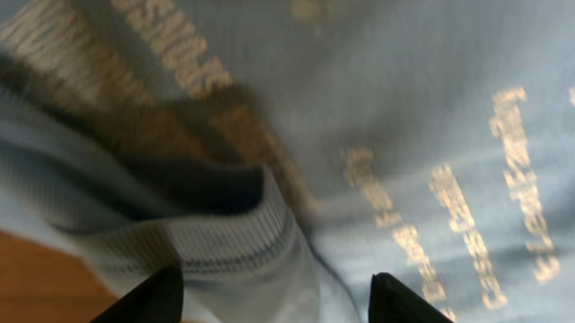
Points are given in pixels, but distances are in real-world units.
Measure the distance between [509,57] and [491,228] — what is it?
0.212 ft

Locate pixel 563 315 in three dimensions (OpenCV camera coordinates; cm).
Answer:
(12.7, 7.1, 16.3)

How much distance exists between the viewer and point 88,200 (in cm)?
9.8

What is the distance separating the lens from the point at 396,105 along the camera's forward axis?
0.093 m

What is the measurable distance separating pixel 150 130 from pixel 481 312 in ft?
0.525

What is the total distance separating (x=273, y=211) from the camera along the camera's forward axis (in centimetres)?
10.2

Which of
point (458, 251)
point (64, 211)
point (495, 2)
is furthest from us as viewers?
point (458, 251)

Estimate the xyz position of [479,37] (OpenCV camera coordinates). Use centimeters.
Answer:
(4.4, -2.9, 8.2)

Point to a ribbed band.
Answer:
(223, 242)

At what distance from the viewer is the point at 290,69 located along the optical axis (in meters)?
0.087

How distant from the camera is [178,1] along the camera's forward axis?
77mm

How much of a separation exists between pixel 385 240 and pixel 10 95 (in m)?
0.125

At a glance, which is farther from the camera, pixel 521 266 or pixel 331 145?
pixel 521 266

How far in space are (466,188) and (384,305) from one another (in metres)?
0.051

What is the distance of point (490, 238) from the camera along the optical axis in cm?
12.8

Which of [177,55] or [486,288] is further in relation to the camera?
[486,288]

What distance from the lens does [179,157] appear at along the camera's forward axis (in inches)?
4.06

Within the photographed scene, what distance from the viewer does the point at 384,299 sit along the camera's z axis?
84 mm
